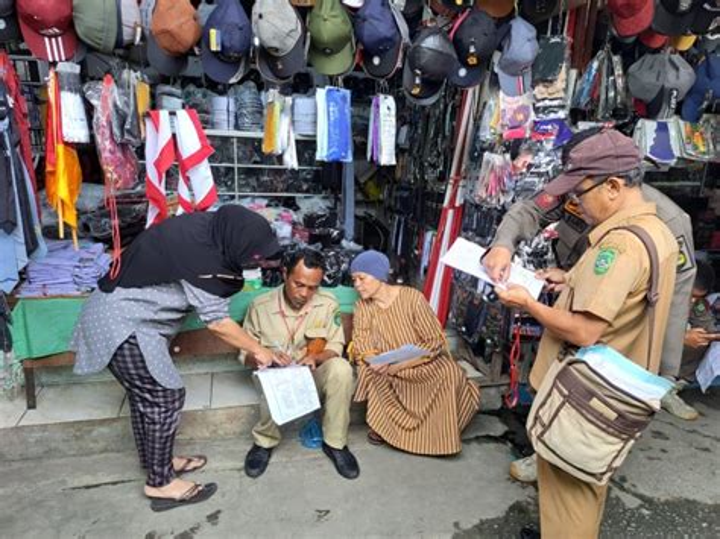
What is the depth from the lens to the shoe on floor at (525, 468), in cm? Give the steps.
Edges: (530, 455), (530, 483)
Physical size parallel to the image plane ≈ 16.0 cm
Size in pixels = 483 − 455 = 28 px
Focal length ≈ 510 px
Depth = focal length × physical size / size in pixels = 510 × 16.0 / 28 = 291.4 cm
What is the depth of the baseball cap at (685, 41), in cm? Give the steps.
Edges: (673, 42), (694, 42)
Physical size parallel to the image plane ≈ 15.1 cm
Size in pixels = 694 − 673 = 21 px
Depth = focal length × physical size / size in pixels = 510 × 15.1 / 21 = 366.7 cm
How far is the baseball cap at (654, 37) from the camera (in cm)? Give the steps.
Edges: (640, 34), (665, 45)
Physical size parallel to the image plane ≈ 18.5 cm
Size in pixels = √((665 − 640)² + (45 − 34)²) = 27 px
Depth = focal length × physical size / size in pixels = 510 × 18.5 / 27 = 349.4 cm
